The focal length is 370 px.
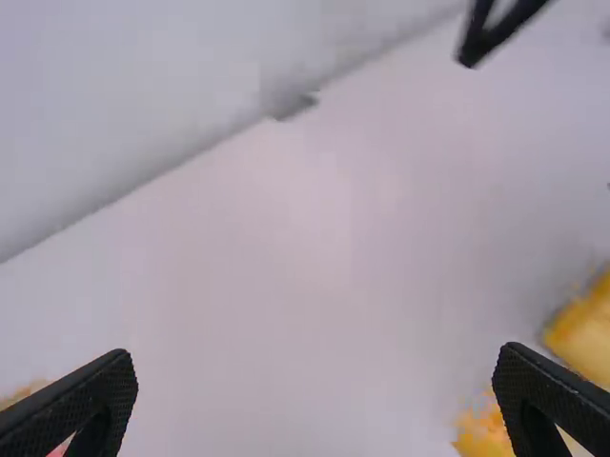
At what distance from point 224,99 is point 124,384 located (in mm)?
456

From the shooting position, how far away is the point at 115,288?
38.3 cm

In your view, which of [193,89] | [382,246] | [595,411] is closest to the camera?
[595,411]

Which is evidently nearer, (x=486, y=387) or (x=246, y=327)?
(x=486, y=387)

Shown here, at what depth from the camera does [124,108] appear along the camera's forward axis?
0.43m

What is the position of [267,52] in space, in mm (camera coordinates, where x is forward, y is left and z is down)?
(480, 60, -233)

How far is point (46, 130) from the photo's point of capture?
40.6 cm

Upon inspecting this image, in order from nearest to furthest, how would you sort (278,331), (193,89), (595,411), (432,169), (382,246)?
1. (595,411)
2. (278,331)
3. (382,246)
4. (432,169)
5. (193,89)

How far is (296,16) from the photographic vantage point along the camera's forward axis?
47.0 cm

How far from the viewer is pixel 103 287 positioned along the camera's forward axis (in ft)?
1.27

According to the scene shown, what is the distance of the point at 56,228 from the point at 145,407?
0.30 meters

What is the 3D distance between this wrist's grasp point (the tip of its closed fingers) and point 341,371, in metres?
0.20

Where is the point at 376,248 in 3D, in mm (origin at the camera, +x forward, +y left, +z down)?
(348, -58, 16)

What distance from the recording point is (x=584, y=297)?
0.889 ft

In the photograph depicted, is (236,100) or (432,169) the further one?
(236,100)

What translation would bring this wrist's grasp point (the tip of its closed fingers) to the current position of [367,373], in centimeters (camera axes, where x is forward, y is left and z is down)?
(18.2, -4.0, 7.1)

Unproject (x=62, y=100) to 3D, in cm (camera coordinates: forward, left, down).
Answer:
(39.7, 27.0, -14.2)

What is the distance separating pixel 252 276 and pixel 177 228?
4.98 inches

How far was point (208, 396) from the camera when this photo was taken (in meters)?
0.29

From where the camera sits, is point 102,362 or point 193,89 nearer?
point 102,362

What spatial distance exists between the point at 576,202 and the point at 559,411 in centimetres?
33.1

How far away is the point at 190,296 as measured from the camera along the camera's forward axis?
1.170 ft

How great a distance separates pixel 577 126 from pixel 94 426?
0.48 meters

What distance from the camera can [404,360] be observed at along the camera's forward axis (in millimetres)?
277

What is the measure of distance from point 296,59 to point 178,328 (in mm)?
379

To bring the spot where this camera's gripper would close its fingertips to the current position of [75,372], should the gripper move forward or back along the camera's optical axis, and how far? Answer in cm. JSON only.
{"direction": "back", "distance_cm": 1.8}

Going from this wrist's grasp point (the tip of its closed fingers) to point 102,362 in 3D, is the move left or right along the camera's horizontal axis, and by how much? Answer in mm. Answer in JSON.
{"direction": "left", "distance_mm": 47}
